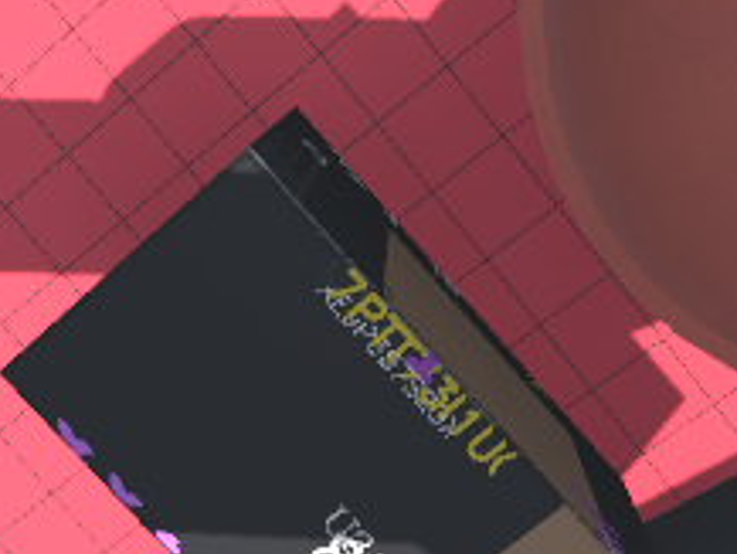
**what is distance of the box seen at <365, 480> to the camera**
approximately 13.9 cm

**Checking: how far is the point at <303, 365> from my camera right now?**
approximately 13.6 cm

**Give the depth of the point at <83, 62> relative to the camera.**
approximately 18.7 cm

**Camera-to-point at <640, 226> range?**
approximately 16.8 cm

